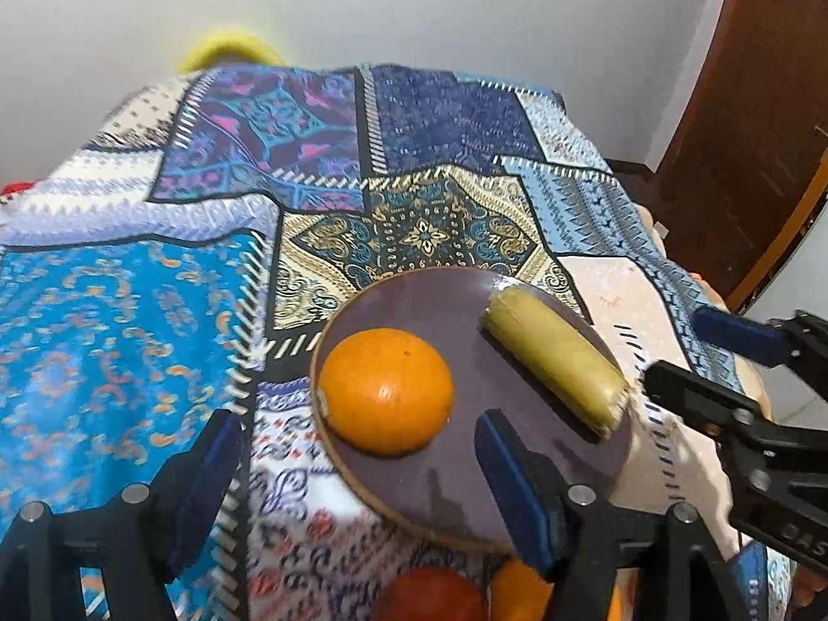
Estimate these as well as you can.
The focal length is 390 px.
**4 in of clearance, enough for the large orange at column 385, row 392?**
yes

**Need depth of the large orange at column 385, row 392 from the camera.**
It's roughly 6.5 in from the lens.

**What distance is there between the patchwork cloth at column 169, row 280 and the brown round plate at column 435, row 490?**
Straight line: 8.4 in.

